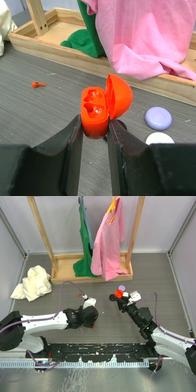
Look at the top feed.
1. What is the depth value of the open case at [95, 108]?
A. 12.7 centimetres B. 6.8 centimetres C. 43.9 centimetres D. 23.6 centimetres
A. 12.7 centimetres
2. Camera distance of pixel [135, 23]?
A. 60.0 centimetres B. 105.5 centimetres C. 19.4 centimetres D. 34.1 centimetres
D. 34.1 centimetres
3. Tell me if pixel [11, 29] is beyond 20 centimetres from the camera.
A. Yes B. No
A. Yes
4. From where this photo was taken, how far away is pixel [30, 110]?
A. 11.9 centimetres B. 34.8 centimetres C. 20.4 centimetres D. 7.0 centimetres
B. 34.8 centimetres
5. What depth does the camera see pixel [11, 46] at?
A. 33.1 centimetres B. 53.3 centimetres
B. 53.3 centimetres
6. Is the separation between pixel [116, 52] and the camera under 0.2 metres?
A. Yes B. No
B. No
